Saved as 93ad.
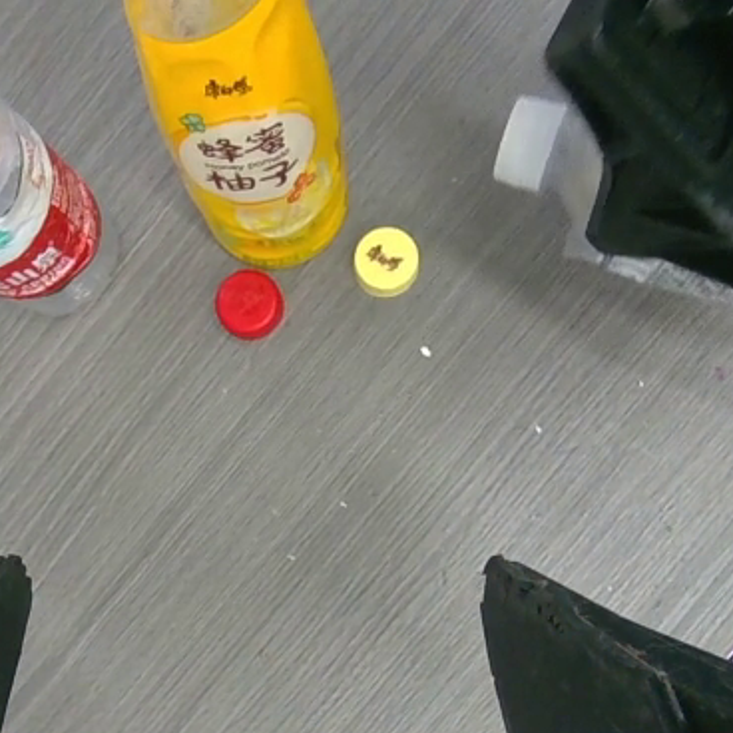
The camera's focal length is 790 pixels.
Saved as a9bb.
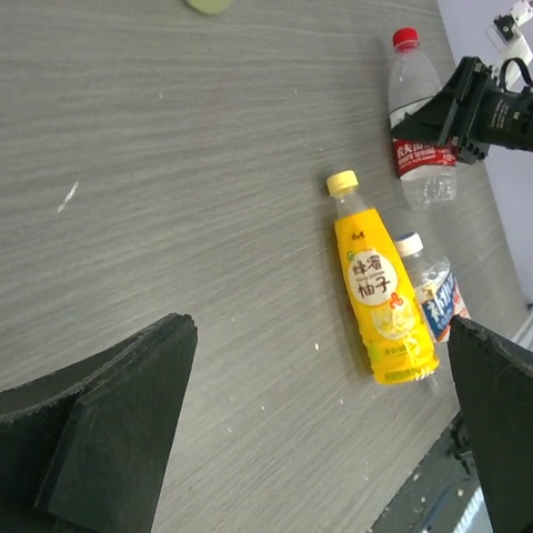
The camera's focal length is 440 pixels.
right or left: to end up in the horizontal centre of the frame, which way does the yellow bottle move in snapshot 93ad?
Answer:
Right.
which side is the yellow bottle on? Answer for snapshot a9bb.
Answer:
Right.
